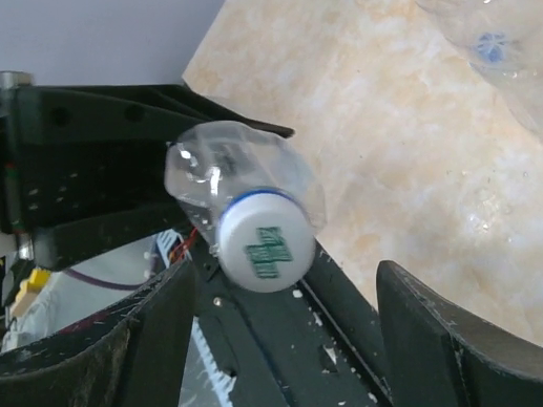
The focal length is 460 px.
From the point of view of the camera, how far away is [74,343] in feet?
0.269

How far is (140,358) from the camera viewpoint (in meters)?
0.094

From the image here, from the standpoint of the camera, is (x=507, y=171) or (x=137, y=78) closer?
(x=507, y=171)

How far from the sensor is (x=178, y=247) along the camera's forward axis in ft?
1.773

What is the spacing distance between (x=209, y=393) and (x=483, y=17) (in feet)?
1.240

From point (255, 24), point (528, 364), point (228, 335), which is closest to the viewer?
point (528, 364)

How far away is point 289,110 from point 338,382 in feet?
0.888

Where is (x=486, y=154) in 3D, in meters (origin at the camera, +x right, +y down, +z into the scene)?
(0.143, -0.033, 0.294)

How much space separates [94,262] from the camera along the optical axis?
707 mm

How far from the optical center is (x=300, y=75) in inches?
18.72

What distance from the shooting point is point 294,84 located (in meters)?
0.479

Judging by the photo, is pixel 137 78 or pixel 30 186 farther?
pixel 137 78

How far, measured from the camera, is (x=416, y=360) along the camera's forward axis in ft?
0.327

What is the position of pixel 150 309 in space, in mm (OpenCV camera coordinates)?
(-26, 23, 101)

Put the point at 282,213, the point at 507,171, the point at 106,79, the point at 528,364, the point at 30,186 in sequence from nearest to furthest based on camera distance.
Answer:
1. the point at 528,364
2. the point at 282,213
3. the point at 30,186
4. the point at 507,171
5. the point at 106,79

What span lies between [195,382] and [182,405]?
0.090 ft

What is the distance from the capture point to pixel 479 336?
0.274ft

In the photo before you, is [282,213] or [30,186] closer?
[282,213]

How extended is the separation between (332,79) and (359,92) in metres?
0.044

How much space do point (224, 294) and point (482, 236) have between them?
0.836 ft

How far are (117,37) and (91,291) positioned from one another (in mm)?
383

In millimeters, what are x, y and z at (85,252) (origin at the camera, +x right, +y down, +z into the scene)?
(-82, 22, 205)

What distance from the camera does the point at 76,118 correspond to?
188mm
